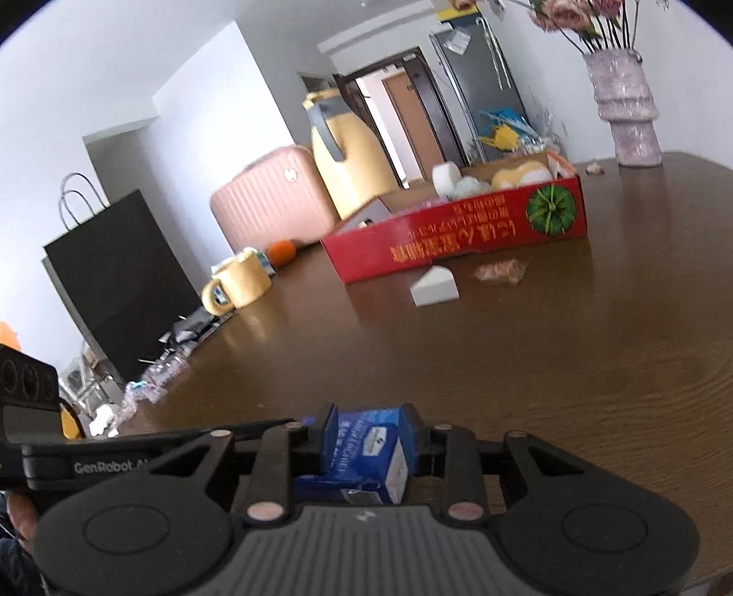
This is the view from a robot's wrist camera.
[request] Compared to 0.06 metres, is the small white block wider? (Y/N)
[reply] N
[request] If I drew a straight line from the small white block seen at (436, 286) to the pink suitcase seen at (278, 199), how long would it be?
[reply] 0.55 metres
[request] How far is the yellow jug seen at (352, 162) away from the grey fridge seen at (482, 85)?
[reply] 2.71 metres
